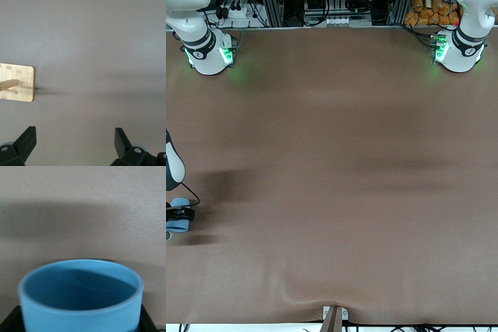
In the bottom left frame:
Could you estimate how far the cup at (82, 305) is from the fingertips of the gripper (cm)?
0.7 cm

